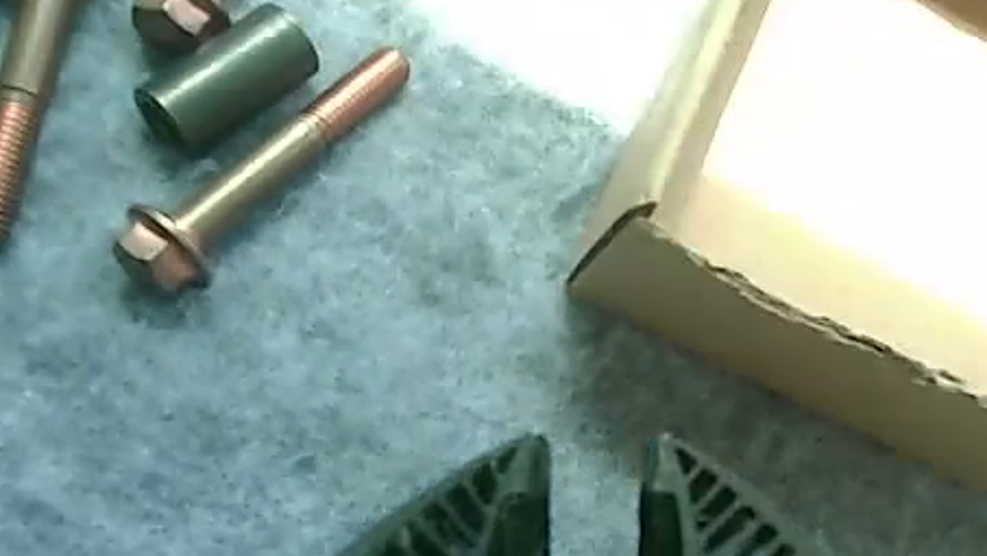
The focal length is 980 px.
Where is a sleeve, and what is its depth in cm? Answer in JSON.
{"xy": [232, 79], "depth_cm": 19.7}
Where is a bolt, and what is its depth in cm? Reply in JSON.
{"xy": [258, 173], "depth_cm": 19.8}
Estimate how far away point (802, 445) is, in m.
0.23
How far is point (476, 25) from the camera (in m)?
0.23
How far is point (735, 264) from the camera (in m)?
0.23
